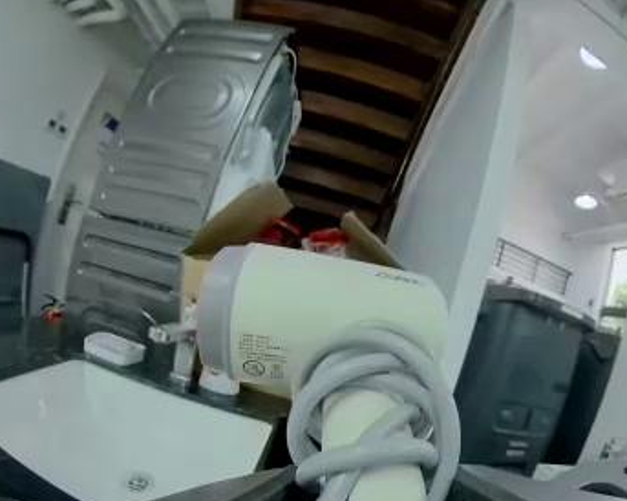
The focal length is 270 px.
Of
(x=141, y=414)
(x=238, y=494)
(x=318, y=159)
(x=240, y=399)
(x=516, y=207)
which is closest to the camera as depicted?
(x=238, y=494)

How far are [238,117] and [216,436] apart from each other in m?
0.913

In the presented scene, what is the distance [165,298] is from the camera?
84.9cm

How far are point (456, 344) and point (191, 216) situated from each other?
908 millimetres

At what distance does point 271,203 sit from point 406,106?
1.372 meters

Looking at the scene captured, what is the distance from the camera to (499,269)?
2554mm

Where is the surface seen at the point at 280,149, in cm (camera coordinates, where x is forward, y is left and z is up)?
(131.5, 15.4, 46.4)

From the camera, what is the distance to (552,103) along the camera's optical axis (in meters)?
1.518

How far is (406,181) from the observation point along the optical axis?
2171mm

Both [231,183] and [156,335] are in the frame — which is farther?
[231,183]

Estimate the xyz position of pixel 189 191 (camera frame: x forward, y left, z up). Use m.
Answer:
(0.893, 0.389, 0.197)

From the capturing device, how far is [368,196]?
217.6 centimetres

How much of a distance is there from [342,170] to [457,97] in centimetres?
96.2

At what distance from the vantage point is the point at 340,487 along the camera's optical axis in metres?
0.059

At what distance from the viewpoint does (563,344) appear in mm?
777

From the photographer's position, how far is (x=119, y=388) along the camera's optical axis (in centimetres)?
44.0

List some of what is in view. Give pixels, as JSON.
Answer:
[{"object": "cream plastic hair dryer", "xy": [324, 315]}]
